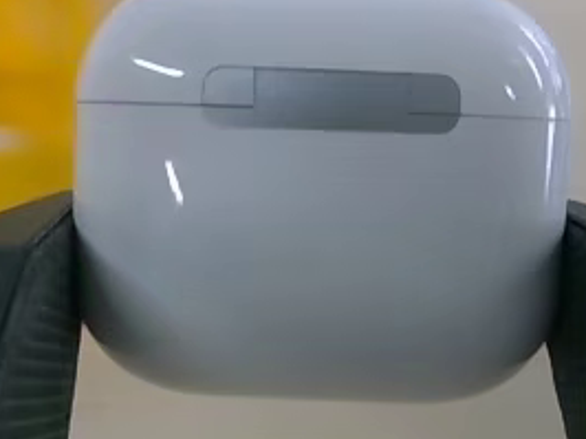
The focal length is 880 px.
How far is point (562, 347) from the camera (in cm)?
9.1
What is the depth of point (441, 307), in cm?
8.7
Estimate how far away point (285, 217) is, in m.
0.087
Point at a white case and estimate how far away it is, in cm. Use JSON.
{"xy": [320, 193], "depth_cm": 8.7}
